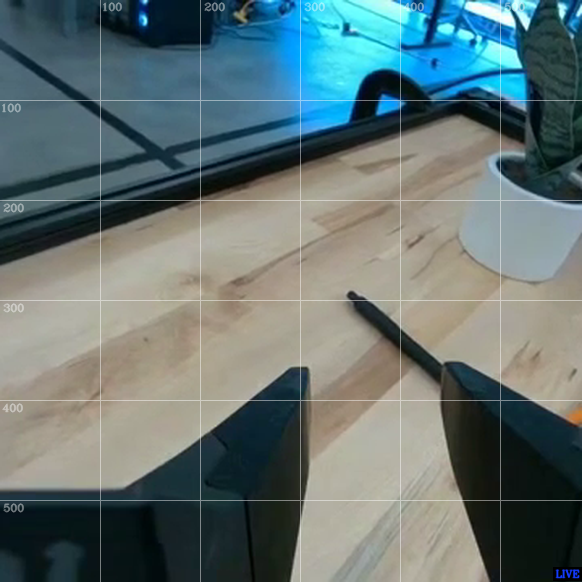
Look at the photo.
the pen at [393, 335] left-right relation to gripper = Right
